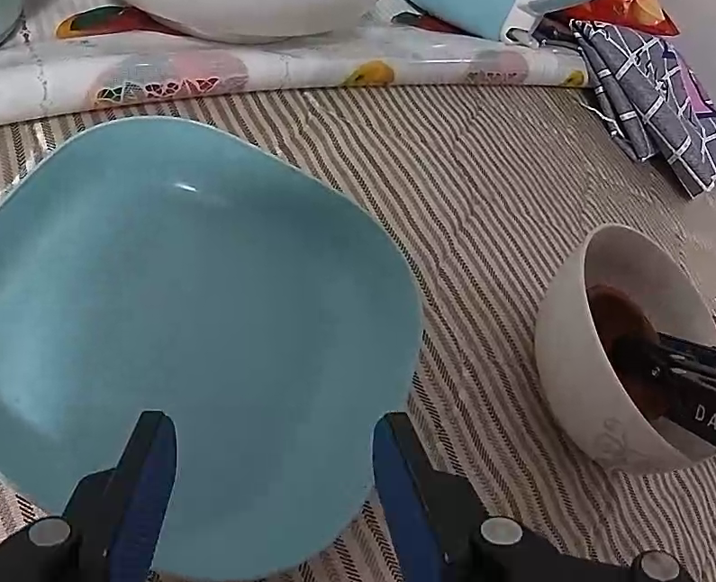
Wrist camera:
[request] Note to self: check how much farther the spot at 489,51 is from the camera than the spot at 427,325.
[reply] approximately 0.122 metres
[request] Answer this for the image: the spot at 699,475 closer to the camera than the spot at 582,268? (Y/N)
[reply] N
[request] Which of the rolled fruit-print mat at 148,85 or the light blue squarish plate at 175,310 is the shorter distance from the camera?
[reply] the light blue squarish plate
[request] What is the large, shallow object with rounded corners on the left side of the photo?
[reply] A plate
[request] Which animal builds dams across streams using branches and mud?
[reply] The beaver
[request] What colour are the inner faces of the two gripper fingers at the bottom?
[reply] Blue
[request] Taking the spot at 521,480 as the reference, how far behind it is the spot at 514,170 in depth?
[reply] approximately 0.122 metres
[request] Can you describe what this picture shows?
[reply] A black and blue gripper is above a teal plate on a striped cloth, with a white bowl holding a brown and black item on the right and a fruit-print sheet along the top.
